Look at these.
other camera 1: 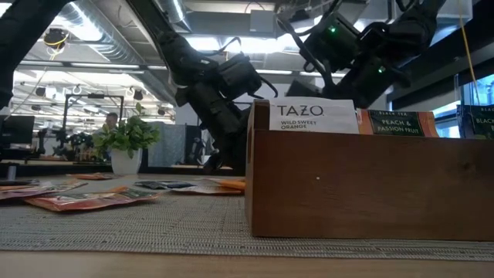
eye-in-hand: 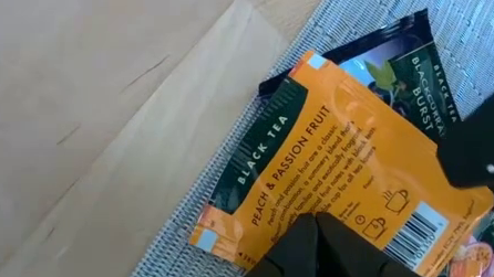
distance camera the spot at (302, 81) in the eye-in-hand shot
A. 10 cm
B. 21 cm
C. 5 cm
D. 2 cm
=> A
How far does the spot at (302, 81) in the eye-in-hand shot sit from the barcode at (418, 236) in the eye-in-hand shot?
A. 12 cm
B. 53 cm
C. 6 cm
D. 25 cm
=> C
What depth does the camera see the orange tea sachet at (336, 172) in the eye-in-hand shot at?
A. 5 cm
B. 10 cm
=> B
